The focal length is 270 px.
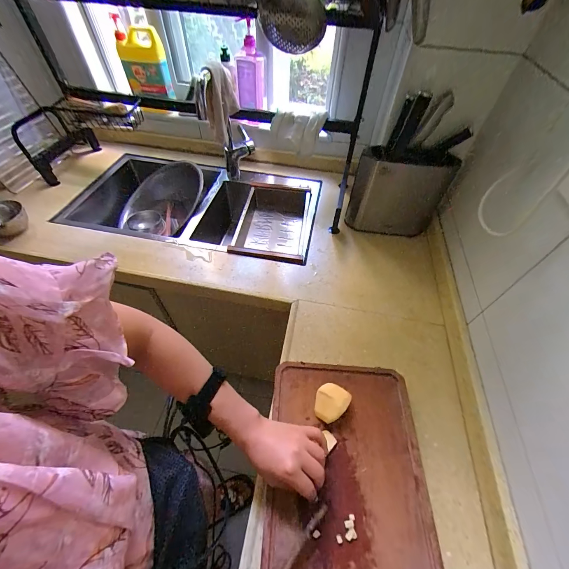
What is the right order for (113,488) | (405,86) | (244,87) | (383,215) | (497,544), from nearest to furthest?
(113,488) → (497,544) → (405,86) → (383,215) → (244,87)

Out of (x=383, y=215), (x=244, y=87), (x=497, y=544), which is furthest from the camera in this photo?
(x=244, y=87)

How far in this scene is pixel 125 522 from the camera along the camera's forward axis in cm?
24.4

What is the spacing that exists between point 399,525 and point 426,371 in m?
0.260

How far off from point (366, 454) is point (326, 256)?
456mm

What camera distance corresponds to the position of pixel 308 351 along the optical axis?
1.851ft

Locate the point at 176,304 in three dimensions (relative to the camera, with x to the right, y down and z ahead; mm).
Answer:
(-279, 52, 701)

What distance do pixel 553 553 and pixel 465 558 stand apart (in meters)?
0.115

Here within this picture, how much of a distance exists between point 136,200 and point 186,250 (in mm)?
466

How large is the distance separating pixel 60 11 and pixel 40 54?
0.466ft

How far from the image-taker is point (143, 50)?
2.700ft

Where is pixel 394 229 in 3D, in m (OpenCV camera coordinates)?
(0.305, -0.154, 0.757)

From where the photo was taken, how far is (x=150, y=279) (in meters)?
0.671

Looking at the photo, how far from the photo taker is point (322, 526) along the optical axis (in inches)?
14.87

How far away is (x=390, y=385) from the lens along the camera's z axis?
496 mm

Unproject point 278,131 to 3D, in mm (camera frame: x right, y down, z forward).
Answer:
(-17, -455, 811)

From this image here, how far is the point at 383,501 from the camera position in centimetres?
39.6

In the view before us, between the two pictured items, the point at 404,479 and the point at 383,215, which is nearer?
the point at 404,479

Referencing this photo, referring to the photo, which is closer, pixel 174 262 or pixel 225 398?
pixel 225 398

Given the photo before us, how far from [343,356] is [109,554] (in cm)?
42.9

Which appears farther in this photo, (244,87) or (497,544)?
(244,87)

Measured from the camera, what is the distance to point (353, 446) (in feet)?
1.434

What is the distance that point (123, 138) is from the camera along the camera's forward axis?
3.336ft
